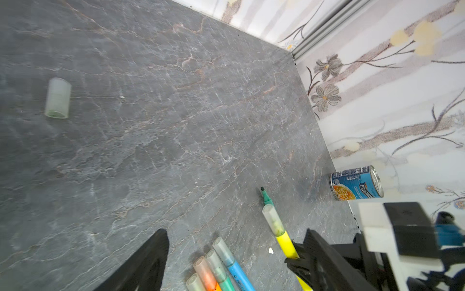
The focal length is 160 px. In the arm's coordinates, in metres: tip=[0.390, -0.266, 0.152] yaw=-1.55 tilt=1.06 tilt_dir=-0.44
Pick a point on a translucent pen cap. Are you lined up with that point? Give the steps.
Translucent pen cap: at (212, 258)
Going straight down, the gripper lands at: (162, 231)
Gap right in the image ≈ 0.064 m
Gap up in the image ≈ -0.030 m
Image right, in the arm's axes = (cos(yaw), sin(yaw)) = (cos(-1.55), sin(-1.55)) = (0.021, -1.000)
Image up, in the arm's axes = (-sin(yaw), cos(yaw)) = (1.000, 0.021)
Move = gap right * image right + gap up * image up = 0.064 * (0.021, -1.000) + (-0.030) * (1.000, 0.021) = (-0.029, -0.065) m
Goal = tip + move = (0.390, -0.266) + (-0.029, -0.065) = (0.361, -0.331) m
Length of the move = sqrt((-0.029)^2 + (-0.065)^2) = 0.071 m
Lined up (within 0.02 m)? 0.071 >= 0.02, so no
